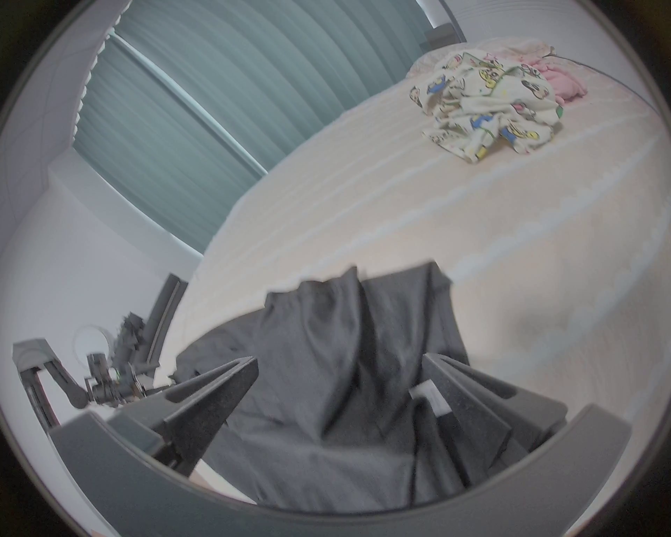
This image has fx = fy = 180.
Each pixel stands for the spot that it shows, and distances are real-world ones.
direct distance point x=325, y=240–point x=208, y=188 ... 1940 mm
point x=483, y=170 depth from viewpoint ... 149 mm
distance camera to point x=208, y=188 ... 1503 mm
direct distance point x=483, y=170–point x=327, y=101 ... 1451 mm
